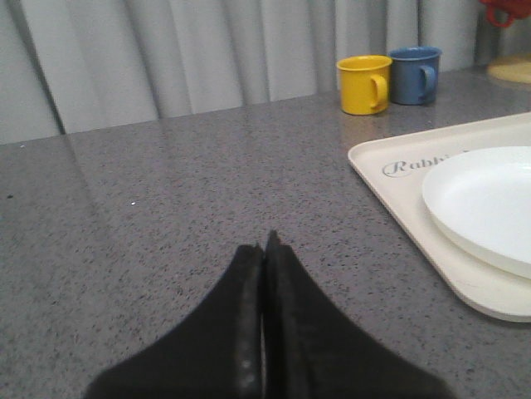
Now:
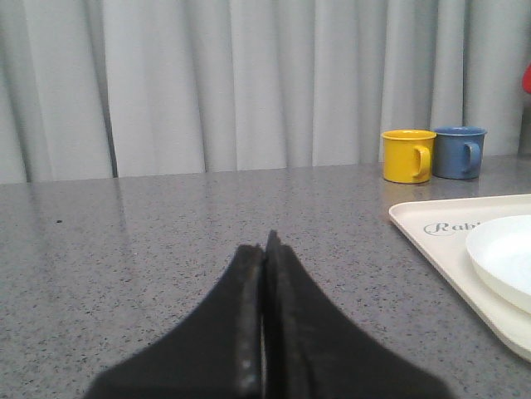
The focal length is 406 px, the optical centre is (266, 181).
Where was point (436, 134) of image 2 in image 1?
[392, 59]
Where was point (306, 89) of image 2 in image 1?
[256, 18]
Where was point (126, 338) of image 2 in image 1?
[97, 328]
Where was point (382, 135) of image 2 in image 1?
[338, 66]
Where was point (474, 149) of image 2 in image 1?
[430, 73]
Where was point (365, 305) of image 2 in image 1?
[328, 264]
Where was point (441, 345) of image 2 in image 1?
[400, 301]
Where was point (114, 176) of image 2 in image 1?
[62, 133]
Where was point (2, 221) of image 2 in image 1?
out of view
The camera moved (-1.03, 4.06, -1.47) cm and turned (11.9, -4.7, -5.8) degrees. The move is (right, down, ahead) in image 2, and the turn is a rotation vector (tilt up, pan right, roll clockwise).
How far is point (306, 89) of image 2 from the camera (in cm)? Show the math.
In image 1: (256, 18)
Lens distortion: small
Corrected for the turn = (256, 18) rotated by (-11.9, 4.7, 5.8) degrees = (301, 111)
Parallax in y = 111 - 89 = 22 px
Pixels from centre = 111 - 181 = -70 px
Depth = (focal length · move down - pixels from centre · move ahead) / parallax = (406 · 4.06 - (-70) · (-1.47)) / 22 = (1648.36 - 102.9) / 22 = 1545.46 / 22 = 70.2 cm
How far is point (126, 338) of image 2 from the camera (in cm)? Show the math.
In image 1: (97, 328)
Lens distortion: small
Corrected for the turn = (97, 328) rotated by (-11.9, 4.7, 5.8) degrees = (101, 407)
Parallax in y = 407 - 338 = 69 px
Pixels from centre = 407 - 181 = 226 px
Depth = (focal length · move down - pixels from centre · move ahead) / parallax = (406 · 4.06 - 226 · (-1.47)) / 69 = (1648.36 - (-332.22)) / 69 = 1980.58 / 69 = 28.7 cm
